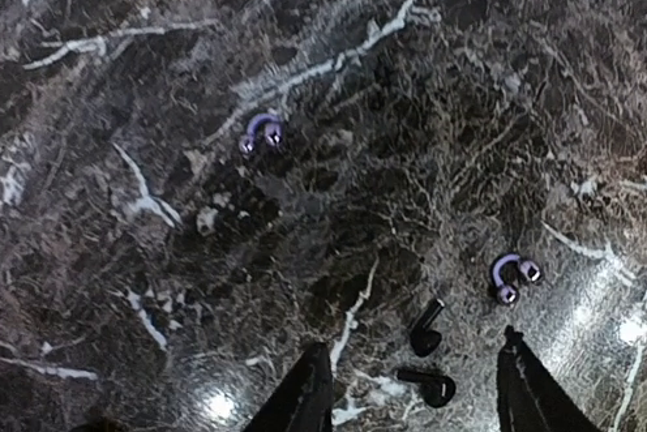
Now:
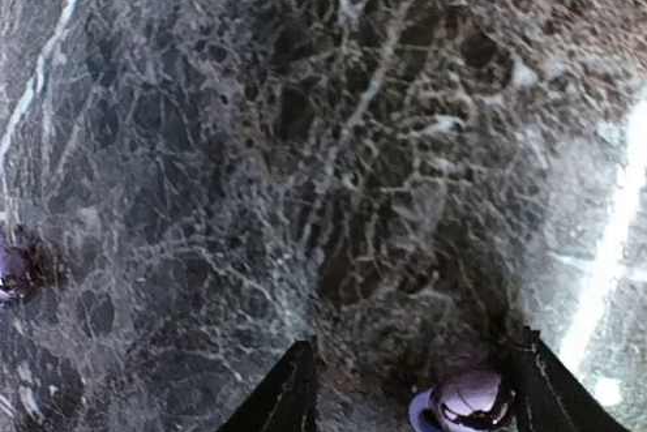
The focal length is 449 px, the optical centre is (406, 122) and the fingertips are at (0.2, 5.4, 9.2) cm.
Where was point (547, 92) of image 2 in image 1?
[556, 164]
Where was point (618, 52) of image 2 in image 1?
[586, 161]
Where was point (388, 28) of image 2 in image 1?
[510, 120]
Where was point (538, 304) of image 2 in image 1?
[532, 240]
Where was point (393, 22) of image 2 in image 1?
[512, 120]
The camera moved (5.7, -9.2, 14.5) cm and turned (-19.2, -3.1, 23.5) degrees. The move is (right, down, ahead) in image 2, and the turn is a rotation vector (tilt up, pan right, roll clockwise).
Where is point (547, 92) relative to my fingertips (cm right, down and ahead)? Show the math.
Match in image 1: (556, 164)
Lens distortion: small
Corrected for the turn = (556, 164) rotated by (19.2, 3.1, -23.5) degrees = (564, -60)
Shift in y = -60 − 92 = -152 px
Pixels from centre = -60 − 122 = -182 px
Depth = (focal length × move down − pixels from centre × move ahead) ÷ shift = (449 × (-9.2) − (-182) × 14.5) ÷ (-152) = (-4130.8 − (-2639)) ÷ (-152) = -1491.8 ÷ (-152) = 9.8 cm
Right of the camera = (x − centre x) × depth ÷ focal length = (547 − 406) × 9.8 ÷ 449 = 3.1 cm
Down from the camera = (y − centre y) × depth ÷ focal length = (92 − 122) × 9.8 ÷ 449 = -0.7 cm
From the fingertips = (right, down, depth) − fingertips = (3.1, -0.7, 9.8) − (0.2, 5.4, 9.2) = (2.9, -6.1, 0.6) cm
Between the fingers? no
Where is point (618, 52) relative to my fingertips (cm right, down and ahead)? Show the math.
Match in image 1: (586, 161)
Lens distortion: significant, but it mostly cancels in the depth
Corrected for the turn = (586, 161) rotated by (19.2, 3.1, -23.5) degrees = (594, -77)
Shift in y = -77 − 52 = -129 px
Pixels from centre = -77 − 122 = -199 px
Depth = (focal length × move down − pixels from centre × move ahead) ÷ shift = (449 × (-9.2) − (-199) × 14.5) ÷ (-129) = (-4130.8 − (-2885.5)) ÷ (-129) = -1245.3 ÷ (-129) = 9.7 cm
Right of the camera ≈ 5.0 cm
Down from the camera ≈ -1.6 cm
From the fingertips = (right, down, depth) − fingertips = (5.0, -1.6, 9.7) − (0.2, 5.4, 9.2) = (4.8, -7.0, 0.5) cm
Between the fingers? no
